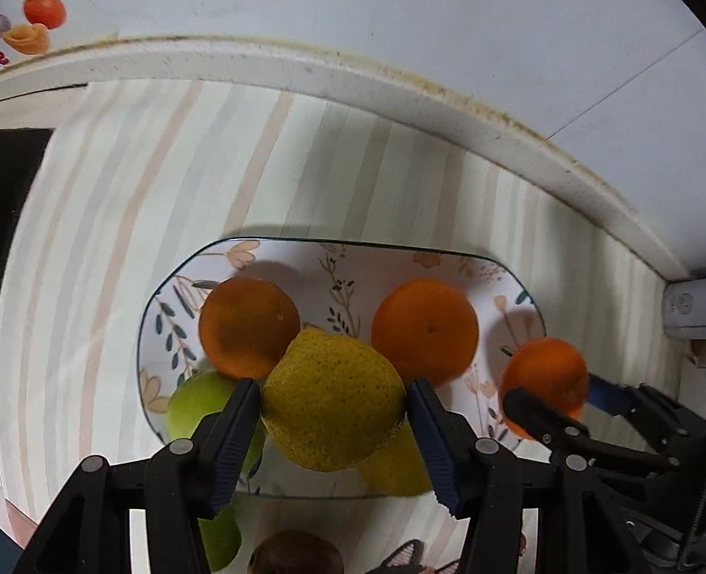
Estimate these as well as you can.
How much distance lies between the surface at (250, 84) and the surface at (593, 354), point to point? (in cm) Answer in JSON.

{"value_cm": 38}

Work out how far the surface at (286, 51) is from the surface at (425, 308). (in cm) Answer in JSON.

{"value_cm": 19}

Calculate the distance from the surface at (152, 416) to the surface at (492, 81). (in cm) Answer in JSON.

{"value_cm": 30}

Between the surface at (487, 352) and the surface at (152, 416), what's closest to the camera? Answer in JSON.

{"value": "surface at (152, 416)"}

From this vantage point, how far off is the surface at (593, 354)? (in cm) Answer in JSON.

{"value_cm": 24}

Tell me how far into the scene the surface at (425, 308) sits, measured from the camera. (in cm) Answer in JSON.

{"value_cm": 16}

